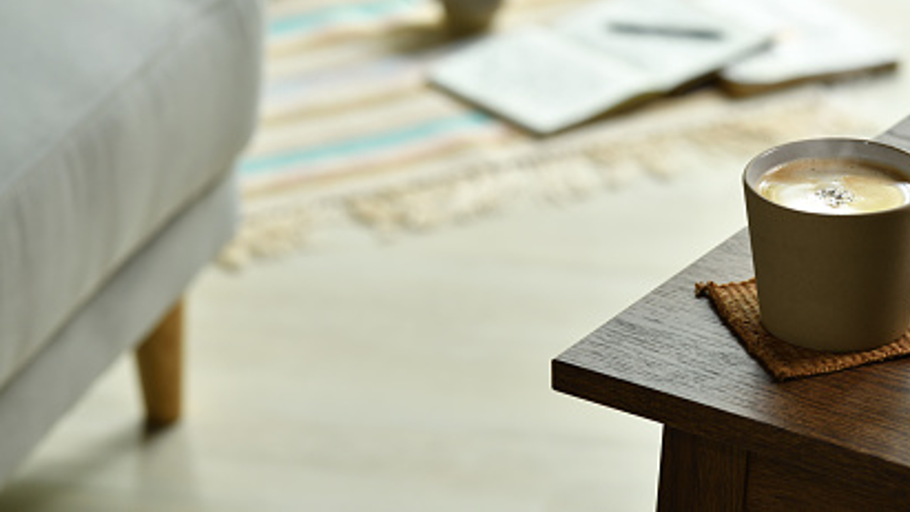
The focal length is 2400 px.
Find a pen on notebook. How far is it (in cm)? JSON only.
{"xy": [667, 32], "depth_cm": 232.3}
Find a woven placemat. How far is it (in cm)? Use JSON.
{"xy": [822, 362], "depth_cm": 125.1}
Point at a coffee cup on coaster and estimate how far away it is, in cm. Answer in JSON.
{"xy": [849, 240], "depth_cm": 123.8}
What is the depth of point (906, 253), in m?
1.25
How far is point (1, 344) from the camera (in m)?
1.49
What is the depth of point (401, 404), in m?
1.80
